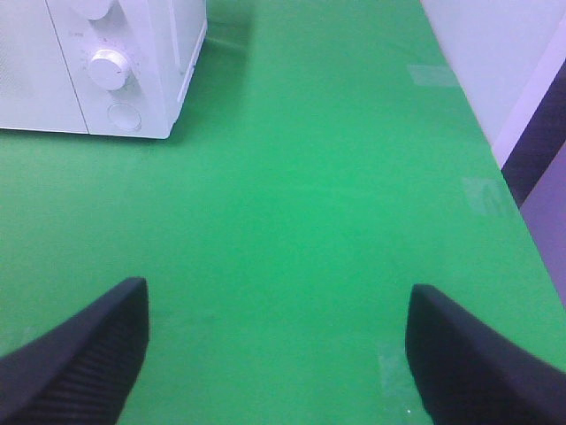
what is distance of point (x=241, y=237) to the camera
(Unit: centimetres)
43.9 cm

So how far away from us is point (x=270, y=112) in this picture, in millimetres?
580 mm

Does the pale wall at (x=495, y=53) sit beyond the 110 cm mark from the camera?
no

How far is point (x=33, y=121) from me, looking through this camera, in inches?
19.6 in

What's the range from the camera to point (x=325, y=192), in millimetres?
488 mm

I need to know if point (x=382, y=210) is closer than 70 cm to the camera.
yes

